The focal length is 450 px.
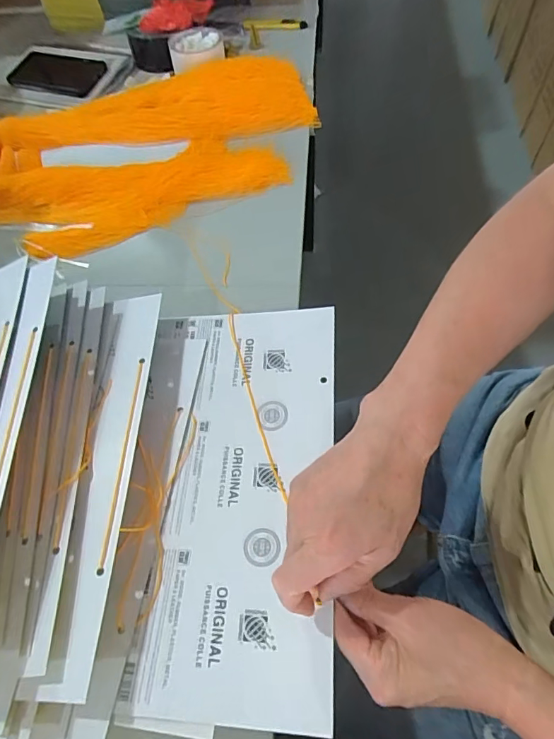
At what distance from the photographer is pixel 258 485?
367mm

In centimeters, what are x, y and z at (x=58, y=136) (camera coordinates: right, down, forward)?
(-30.3, -32.1, 63.8)

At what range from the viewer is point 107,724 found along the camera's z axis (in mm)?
282

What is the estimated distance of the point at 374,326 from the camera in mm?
1093

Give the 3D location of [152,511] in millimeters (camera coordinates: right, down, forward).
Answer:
(-101, 116, 360)

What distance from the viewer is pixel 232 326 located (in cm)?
44.6

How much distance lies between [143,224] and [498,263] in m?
0.420

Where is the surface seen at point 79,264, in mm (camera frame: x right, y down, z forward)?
(-237, -124, 546)

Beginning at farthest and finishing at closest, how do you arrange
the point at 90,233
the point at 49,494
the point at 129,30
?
the point at 129,30, the point at 90,233, the point at 49,494

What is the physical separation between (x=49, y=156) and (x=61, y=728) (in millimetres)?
631

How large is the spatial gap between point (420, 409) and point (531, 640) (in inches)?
9.03

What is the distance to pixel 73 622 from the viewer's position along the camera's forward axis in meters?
0.298

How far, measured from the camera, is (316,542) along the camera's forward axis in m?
0.271

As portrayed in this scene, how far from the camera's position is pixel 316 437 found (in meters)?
0.380

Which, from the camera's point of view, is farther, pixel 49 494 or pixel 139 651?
pixel 49 494

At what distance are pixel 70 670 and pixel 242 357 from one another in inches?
10.75

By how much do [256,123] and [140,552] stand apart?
0.581m

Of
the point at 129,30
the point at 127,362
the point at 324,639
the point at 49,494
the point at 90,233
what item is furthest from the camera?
the point at 129,30

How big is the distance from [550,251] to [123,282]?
422 millimetres

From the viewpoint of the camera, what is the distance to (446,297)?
0.339 meters

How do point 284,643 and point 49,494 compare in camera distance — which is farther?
point 49,494

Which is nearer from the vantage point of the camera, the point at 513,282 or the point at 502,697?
the point at 502,697

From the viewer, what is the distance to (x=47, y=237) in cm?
56.0
